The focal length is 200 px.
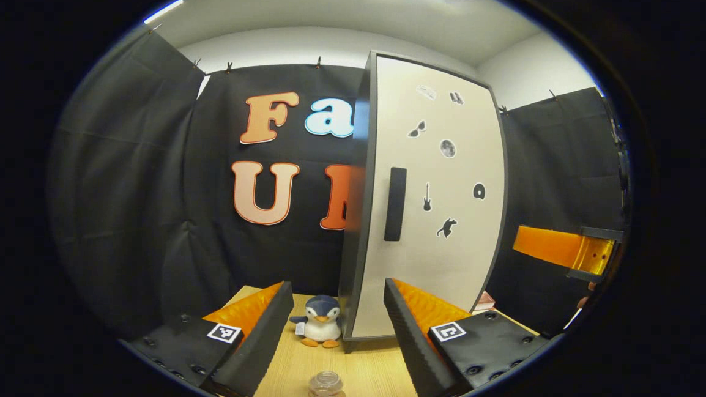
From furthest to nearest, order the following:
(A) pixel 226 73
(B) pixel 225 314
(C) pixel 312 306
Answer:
(A) pixel 226 73, (C) pixel 312 306, (B) pixel 225 314

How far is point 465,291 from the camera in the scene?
0.417 metres

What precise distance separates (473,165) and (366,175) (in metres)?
0.268

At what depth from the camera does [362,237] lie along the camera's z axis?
385mm

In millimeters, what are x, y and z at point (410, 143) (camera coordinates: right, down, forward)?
(124, -130, 385)

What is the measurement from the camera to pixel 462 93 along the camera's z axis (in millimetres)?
399

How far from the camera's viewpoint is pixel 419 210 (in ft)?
1.278

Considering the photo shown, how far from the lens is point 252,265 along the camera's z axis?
0.831 metres

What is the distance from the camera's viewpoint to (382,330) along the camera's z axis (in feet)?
1.331

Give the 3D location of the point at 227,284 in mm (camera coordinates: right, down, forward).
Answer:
(-696, 565, 845)

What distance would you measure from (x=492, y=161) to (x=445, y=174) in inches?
6.84

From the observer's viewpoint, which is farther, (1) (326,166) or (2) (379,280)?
(1) (326,166)

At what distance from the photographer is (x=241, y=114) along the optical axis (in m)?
0.808

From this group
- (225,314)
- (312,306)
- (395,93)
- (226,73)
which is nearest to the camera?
(225,314)

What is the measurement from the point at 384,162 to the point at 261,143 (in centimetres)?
70.4

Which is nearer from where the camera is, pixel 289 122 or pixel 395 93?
pixel 395 93

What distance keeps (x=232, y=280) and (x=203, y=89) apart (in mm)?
1282

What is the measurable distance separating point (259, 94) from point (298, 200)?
704mm

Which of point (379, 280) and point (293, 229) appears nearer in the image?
point (379, 280)

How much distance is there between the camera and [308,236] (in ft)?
2.764

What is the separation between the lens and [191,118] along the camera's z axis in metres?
0.671

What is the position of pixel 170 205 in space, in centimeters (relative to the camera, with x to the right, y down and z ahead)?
(-82.7, 4.6, 60.4)

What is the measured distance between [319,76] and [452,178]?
97.7cm
